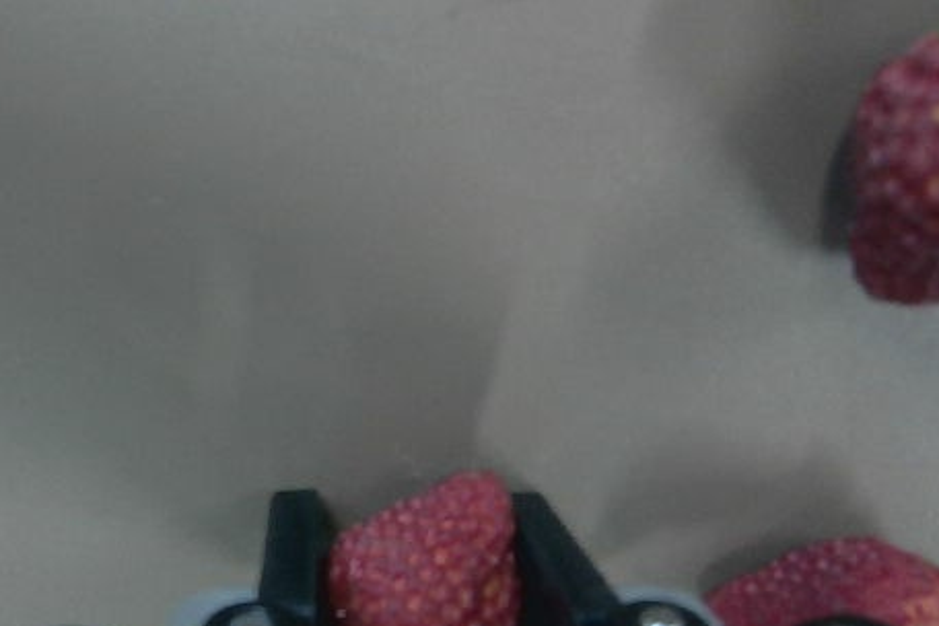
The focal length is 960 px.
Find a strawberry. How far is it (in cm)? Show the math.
Position in the image: (423, 589)
Edges: (333, 610), (518, 595)
Size in the image = √((518 - 333)² + (610 - 595)²) = 186 px
Real size ≈ 2.6 cm
Distance = focal length × real size / size in the image = 960 × 2.6 / 186 = 13.4 cm
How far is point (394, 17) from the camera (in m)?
0.118
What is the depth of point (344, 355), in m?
0.139
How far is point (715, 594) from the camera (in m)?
0.149
